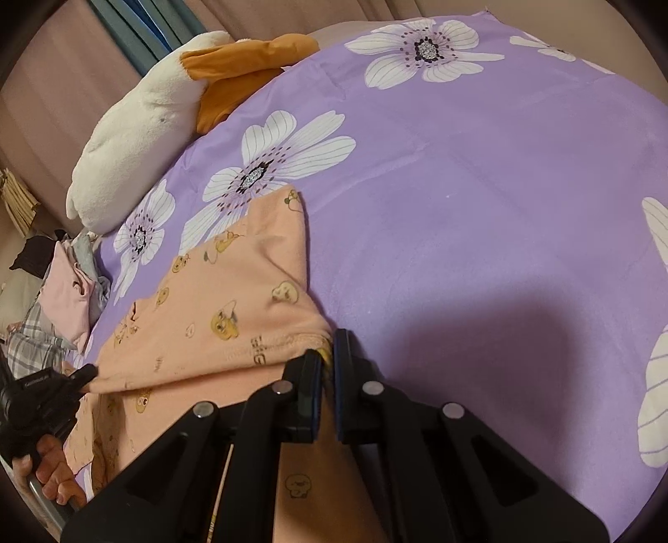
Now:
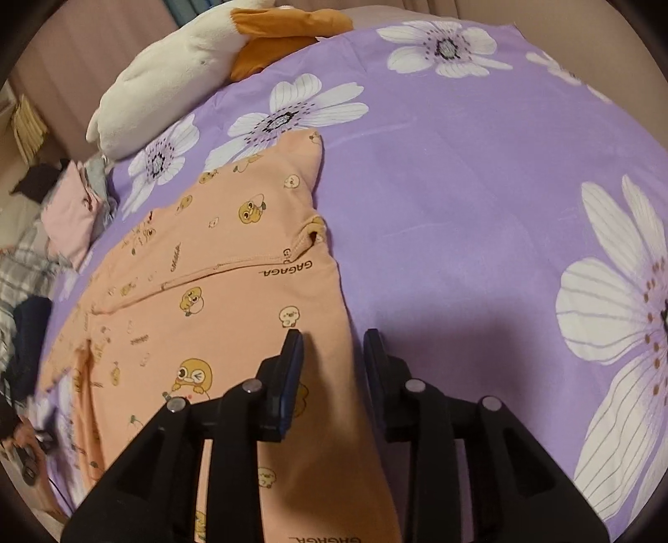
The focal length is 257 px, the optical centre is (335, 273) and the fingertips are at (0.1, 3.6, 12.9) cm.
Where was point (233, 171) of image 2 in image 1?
[204, 259]
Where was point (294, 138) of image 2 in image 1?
[266, 206]
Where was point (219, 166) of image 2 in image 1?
[192, 248]
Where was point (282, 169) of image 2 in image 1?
[255, 264]
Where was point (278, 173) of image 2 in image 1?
[251, 270]
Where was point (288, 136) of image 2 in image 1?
[259, 203]
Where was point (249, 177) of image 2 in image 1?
[220, 271]
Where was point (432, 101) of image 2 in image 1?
[432, 117]
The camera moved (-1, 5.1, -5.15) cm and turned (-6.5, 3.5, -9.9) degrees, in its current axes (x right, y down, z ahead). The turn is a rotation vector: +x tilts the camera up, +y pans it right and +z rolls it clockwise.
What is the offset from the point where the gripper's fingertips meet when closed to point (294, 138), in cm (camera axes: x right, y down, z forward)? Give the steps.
Match in image 1: (266, 206)
Lens distortion: too large to triangulate
Depth ~ 22.6 cm
Right of the camera ~ -4.1 cm
Down from the camera ~ -13.3 cm
Offset = (right, down, depth) - fingertips = (-4.1, -13.3, 22.6) - (0.1, 3.6, 12.9) = (-4.2, -16.9, 9.7) cm
Would the fingertips close on that exact spot? no
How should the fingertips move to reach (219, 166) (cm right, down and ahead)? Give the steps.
Match in image 1: (192, 248)
Lens distortion: significant, but it mostly cancels in the depth
With the camera's turn undone = (192, 248) rotated by (6.5, -3.5, 9.9) degrees = (177, 189)
Parallax in x = 177 - 219 = -42 px
Pixels from centre = 177 - 335 = -158 px
Depth = (focal length * move right - pixels from centre * move ahead) / parallax = (257 * (-1) - (-158) * (-5.15)) / (-42) = (-257 - 813.7) / (-42) = -1070.7 / (-42) = 25.5 cm
Right of the camera ~ -13.3 cm
Down from the camera ~ -12.3 cm
Offset = (right, down, depth) - fingertips = (-13.3, -12.3, 25.5) - (0.1, 3.6, 12.9) = (-13.4, -15.9, 12.6) cm
Would the fingertips close on that exact spot? no
